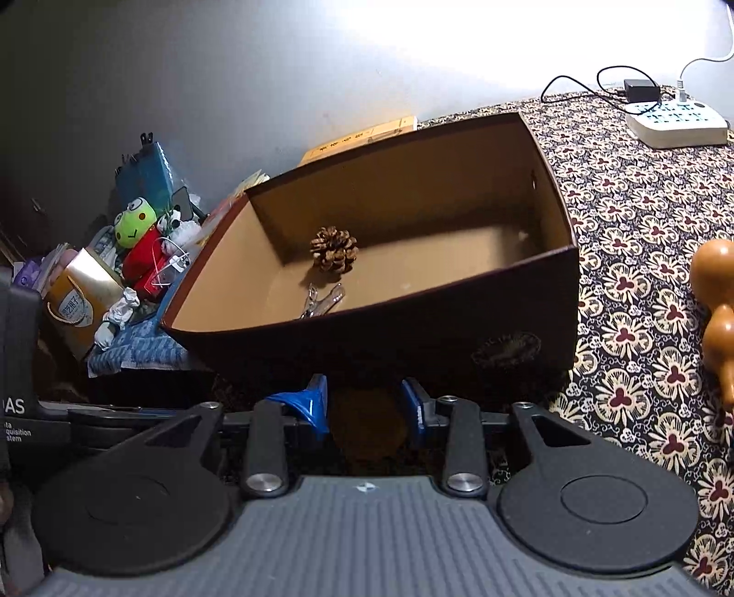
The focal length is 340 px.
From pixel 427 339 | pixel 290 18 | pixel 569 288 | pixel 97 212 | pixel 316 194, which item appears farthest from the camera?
pixel 97 212

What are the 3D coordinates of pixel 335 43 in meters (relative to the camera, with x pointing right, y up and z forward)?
(-0.059, 0.474, 0.504)

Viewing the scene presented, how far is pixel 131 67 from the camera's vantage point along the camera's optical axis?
1.773 feet

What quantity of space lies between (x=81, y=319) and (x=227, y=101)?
2.001 feet

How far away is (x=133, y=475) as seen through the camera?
4.9 cm

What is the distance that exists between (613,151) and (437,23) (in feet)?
1.212

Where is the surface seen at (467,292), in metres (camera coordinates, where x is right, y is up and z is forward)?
(0.045, 0.003, 0.151)

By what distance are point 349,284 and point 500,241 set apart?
0.517 ft

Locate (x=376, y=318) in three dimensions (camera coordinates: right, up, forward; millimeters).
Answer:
(4, -9, 168)

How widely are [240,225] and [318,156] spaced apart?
1.112ft

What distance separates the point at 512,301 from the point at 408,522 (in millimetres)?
128

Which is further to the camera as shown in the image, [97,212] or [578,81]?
[97,212]

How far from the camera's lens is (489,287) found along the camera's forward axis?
0.485ft

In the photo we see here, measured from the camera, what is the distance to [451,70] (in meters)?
0.508

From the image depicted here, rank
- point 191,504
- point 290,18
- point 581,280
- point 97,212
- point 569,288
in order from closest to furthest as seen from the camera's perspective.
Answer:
1. point 191,504
2. point 569,288
3. point 581,280
4. point 290,18
5. point 97,212

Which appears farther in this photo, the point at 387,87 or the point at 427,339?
the point at 387,87

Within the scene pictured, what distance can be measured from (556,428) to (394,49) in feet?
2.116

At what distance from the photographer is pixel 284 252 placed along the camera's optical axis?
0.430 meters

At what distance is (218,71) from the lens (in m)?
0.560

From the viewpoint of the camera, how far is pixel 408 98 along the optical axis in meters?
0.568

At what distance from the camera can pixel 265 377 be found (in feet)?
0.857

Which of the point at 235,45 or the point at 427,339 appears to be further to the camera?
the point at 235,45

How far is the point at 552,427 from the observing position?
73mm
